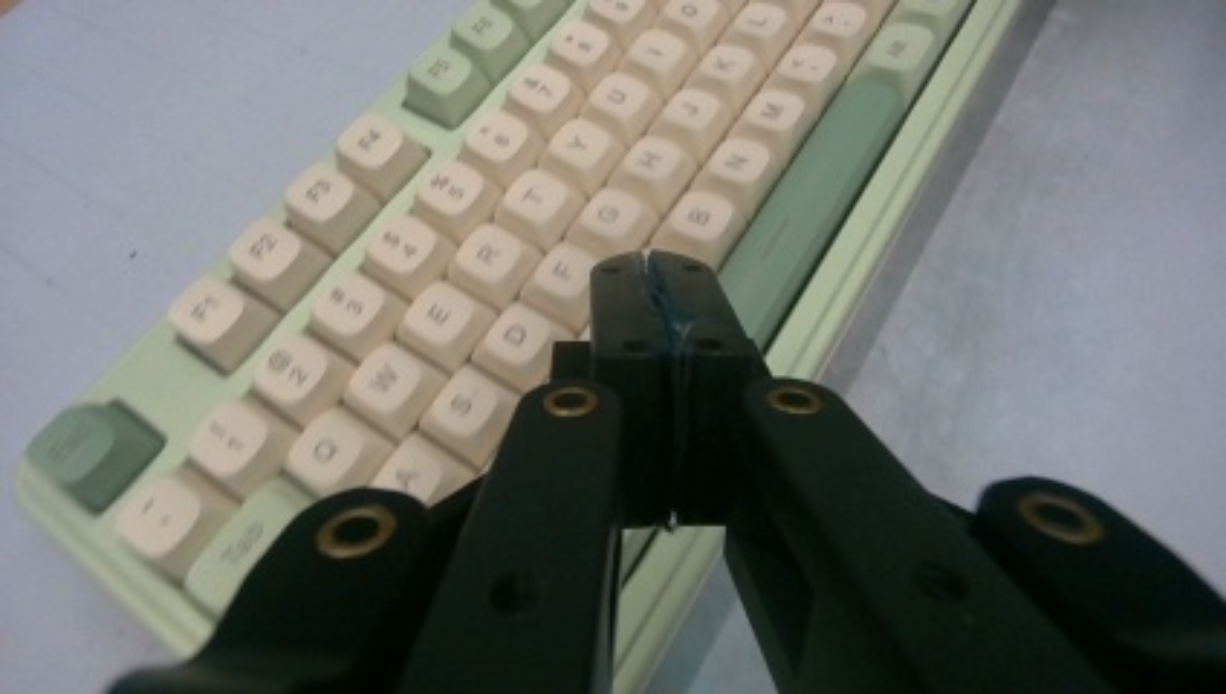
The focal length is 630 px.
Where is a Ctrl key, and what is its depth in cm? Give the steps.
Location: (96, 446)
Edge pixels: (60, 413), (128, 480)
Apparent size = sqrt((128 - 60)^2 + (480 - 413)^2) = 95 px
Real size: about 2.0 cm
Distance = focal length * real size / apparent size = 630 * 2.0 / 95 = 13.3 cm
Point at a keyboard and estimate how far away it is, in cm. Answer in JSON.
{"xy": [727, 131], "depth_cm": 16.3}
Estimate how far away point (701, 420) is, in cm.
8.6
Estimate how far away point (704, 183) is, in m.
0.154
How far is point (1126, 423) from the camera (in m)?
0.143
